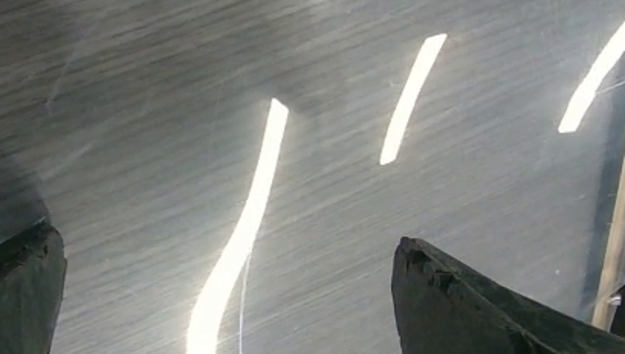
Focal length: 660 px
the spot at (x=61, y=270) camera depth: 15 centimetres
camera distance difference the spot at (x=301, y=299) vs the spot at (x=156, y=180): 5 centimetres
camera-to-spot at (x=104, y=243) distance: 15 centimetres
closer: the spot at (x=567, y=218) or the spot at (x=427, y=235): the spot at (x=427, y=235)
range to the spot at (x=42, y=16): 12 centimetres
